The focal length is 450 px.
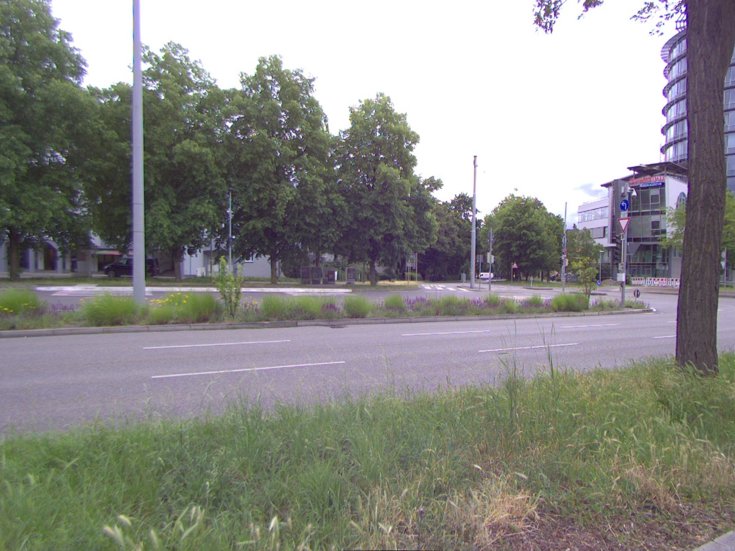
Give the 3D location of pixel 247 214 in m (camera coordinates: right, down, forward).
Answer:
(-8.58, -4.22, 33.08)

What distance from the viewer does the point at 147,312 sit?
41.7ft

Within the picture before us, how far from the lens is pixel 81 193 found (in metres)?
28.2

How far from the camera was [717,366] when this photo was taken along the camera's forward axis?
5612 mm

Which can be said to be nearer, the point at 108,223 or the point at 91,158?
the point at 91,158

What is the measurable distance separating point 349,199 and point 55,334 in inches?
945

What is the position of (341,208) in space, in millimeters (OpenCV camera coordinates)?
(-1821, -4621, 32699)

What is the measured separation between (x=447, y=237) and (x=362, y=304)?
5402 cm

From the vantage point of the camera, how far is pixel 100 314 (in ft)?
40.6

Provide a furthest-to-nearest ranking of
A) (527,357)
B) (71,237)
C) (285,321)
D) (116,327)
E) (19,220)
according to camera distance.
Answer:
(71,237) → (19,220) → (285,321) → (116,327) → (527,357)

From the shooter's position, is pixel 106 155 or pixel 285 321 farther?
pixel 106 155

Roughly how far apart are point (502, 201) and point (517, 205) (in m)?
12.8

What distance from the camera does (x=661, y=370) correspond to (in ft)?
18.3

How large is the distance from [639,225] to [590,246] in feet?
55.8

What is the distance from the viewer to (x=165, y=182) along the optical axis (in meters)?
29.5

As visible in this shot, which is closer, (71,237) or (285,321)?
(285,321)

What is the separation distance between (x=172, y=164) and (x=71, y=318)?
1948 centimetres

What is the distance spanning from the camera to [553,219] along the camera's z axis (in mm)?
62266

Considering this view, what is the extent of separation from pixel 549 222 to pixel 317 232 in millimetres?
41691

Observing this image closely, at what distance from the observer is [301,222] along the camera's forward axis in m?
31.2

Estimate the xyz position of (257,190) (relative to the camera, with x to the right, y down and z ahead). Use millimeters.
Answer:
(-7277, -5425, 30673)

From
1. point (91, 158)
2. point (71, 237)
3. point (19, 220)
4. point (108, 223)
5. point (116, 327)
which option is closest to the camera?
point (116, 327)

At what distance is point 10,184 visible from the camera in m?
23.7
